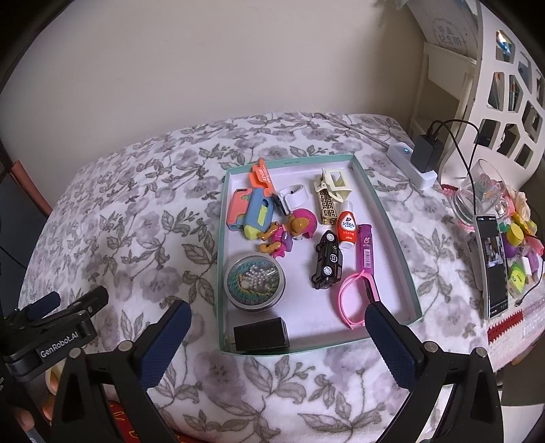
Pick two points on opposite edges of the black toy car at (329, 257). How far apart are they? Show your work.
True size ~ 6.9 cm
Edges: (324, 289), (333, 232)
Size in pixels = sqrt((333 - 324)**2 + (289 - 232)**2) = 58 px
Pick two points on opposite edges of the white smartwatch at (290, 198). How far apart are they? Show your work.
True size ~ 3.8 cm
Edges: (281, 203), (306, 191)
Size in pixels = sqrt((306 - 281)**2 + (203 - 191)**2) = 28 px
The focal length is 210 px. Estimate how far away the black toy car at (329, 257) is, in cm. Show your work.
Depth = focal length * true size / size in pixels = 210 * 6.9 / 58 = 25.0 cm
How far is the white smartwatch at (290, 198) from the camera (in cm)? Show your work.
Depth = focal length * true size / size in pixels = 210 * 3.8 / 28 = 28.5 cm
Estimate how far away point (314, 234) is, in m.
0.289
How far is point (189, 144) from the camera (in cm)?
47.6
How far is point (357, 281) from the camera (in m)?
0.246
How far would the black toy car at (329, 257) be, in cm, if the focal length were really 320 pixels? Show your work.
Depth = focal length * true size / size in pixels = 320 * 6.9 / 58 = 38.1 cm
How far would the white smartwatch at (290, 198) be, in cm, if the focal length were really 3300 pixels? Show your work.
Depth = focal length * true size / size in pixels = 3300 * 3.8 / 28 = 447.9 cm
